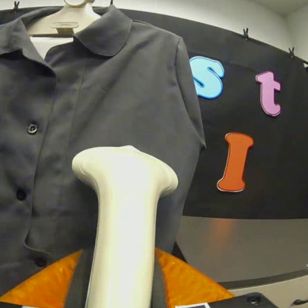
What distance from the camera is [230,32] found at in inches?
47.76

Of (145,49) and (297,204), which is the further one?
(297,204)

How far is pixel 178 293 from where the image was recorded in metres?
0.087

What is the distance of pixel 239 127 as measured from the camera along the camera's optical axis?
114.2cm

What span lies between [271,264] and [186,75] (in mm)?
392

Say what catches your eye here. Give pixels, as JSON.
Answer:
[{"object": "pale hanger", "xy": [69, 16]}, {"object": "garment steamer", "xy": [121, 246]}]

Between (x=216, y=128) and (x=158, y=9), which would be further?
(x=158, y=9)

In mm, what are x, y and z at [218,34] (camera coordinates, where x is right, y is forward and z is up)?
(431, 1186, 842)

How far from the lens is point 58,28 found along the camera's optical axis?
0.303 m

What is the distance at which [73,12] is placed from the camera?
0.333 m

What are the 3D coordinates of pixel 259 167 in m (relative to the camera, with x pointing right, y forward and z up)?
(0.593, 1.157, -0.078)

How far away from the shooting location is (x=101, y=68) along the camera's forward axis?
294 mm

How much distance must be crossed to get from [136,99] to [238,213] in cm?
105.8

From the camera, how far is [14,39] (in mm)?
262

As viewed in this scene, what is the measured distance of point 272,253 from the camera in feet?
1.199

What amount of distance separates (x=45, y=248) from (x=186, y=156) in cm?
22.5

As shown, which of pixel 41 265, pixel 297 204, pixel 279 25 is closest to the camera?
pixel 41 265

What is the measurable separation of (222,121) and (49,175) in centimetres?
102.6
